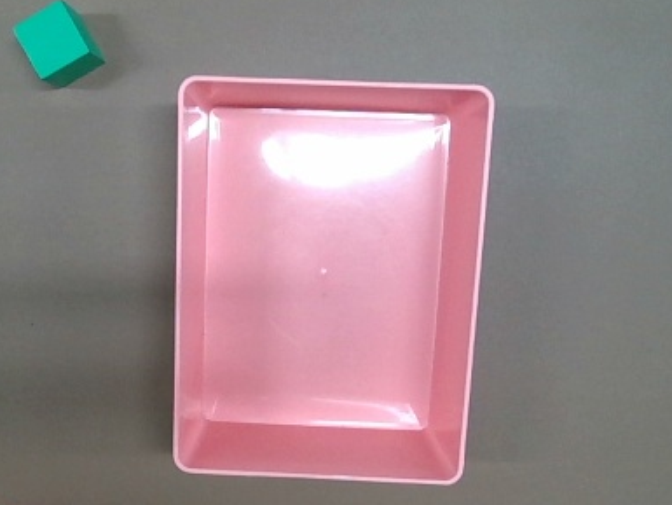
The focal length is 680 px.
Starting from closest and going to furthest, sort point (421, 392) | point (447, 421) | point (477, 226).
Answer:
point (477, 226) < point (447, 421) < point (421, 392)

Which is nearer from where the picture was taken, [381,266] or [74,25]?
[74,25]

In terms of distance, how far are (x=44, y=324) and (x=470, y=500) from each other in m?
0.451

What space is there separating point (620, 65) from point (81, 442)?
0.612 meters

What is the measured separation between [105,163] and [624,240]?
481 mm

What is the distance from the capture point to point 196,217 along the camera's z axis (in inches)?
23.37

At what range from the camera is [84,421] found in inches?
25.05

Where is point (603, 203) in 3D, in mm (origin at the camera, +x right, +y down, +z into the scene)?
(241, -43, 641)

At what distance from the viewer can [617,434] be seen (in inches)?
26.15

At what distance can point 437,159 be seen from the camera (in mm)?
628

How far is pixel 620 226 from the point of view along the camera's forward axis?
0.643 metres

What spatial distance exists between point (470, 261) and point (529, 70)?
7.52 inches

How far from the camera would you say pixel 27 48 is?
1.802 feet

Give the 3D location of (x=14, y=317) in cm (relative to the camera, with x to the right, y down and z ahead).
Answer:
(-31.0, 6.2, 62.2)

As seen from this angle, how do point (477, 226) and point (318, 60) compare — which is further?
point (318, 60)

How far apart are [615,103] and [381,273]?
25.4cm

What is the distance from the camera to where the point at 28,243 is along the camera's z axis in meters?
0.616

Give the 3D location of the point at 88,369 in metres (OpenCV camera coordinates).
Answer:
(-0.241, 0.113, 0.631)

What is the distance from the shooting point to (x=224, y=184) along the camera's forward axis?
2.042 ft

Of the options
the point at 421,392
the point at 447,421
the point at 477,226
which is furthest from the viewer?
the point at 421,392

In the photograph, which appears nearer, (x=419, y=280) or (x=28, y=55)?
(x=28, y=55)

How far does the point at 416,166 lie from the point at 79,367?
0.372 meters

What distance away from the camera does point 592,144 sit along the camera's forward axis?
63.4cm
